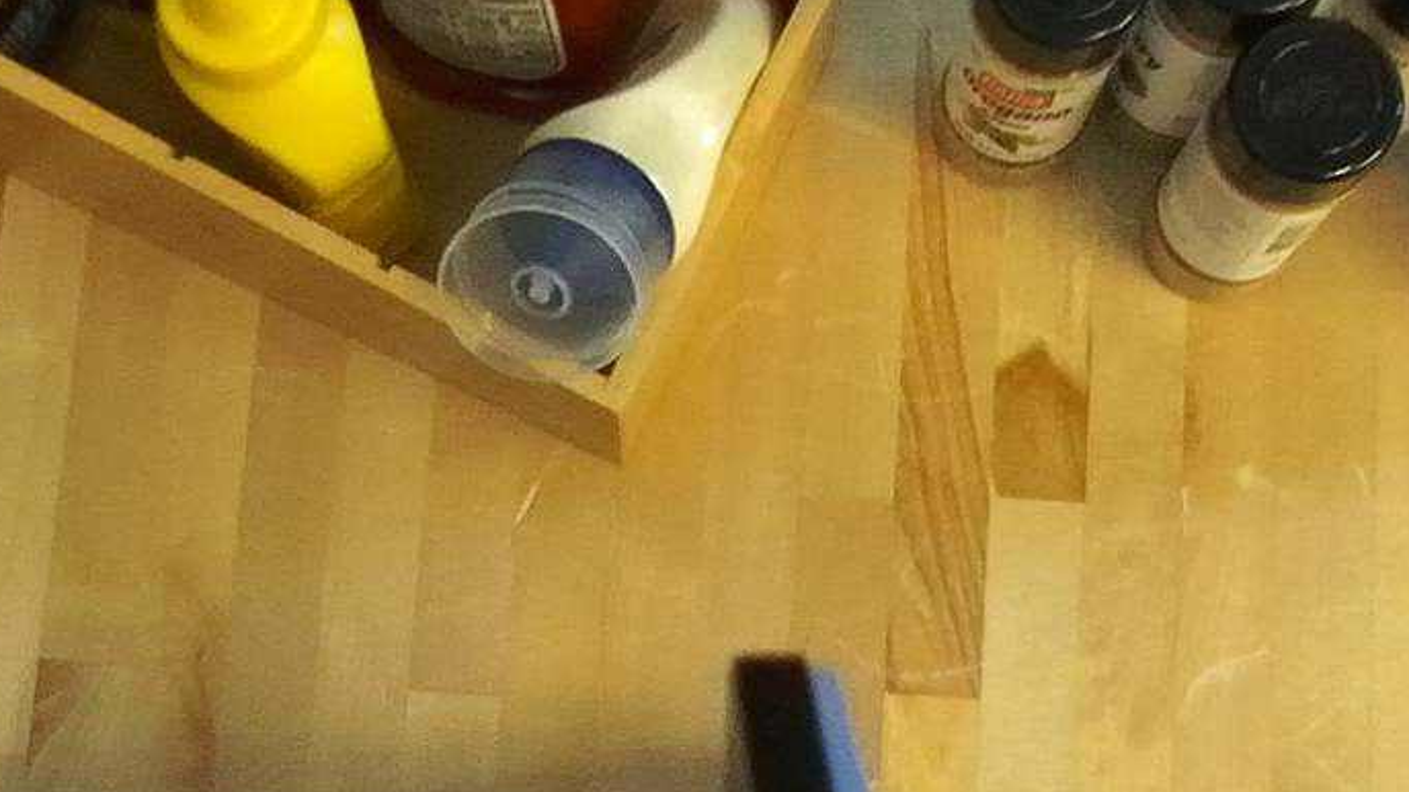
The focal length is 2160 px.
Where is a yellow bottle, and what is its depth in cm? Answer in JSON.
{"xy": [265, 52], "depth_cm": 52.2}
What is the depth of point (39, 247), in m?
0.67
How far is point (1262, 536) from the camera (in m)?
0.64
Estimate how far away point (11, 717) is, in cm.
64.7
